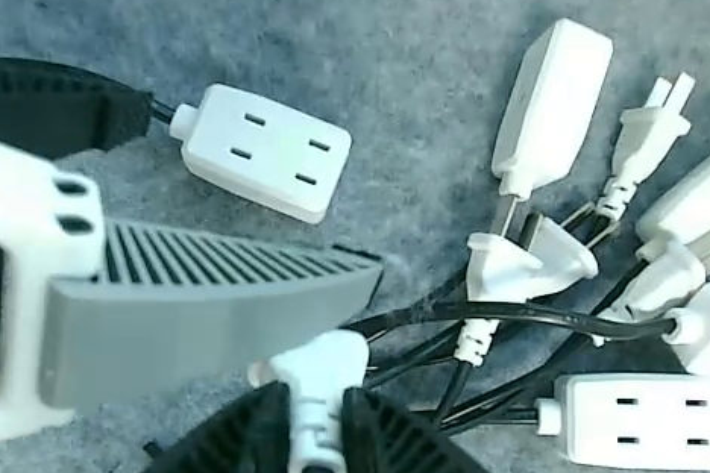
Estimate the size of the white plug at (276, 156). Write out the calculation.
Physical size ≈ 5.6 cm
Opposite edges: (175, 116), (337, 180)
Size in the image = √((337 - 175)² + (180 - 116)²) = 174 px
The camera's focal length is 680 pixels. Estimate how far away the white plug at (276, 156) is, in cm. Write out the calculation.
Depth = focal length · physical size / size in the image = 680 · 5.6 / 174 = 21.9 cm
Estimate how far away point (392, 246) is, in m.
0.238
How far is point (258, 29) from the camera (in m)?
0.242
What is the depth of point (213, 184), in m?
0.237
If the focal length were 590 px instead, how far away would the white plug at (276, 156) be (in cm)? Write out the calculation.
Depth = focal length · physical size / size in the image = 590 · 5.6 / 174 = 19.0 cm
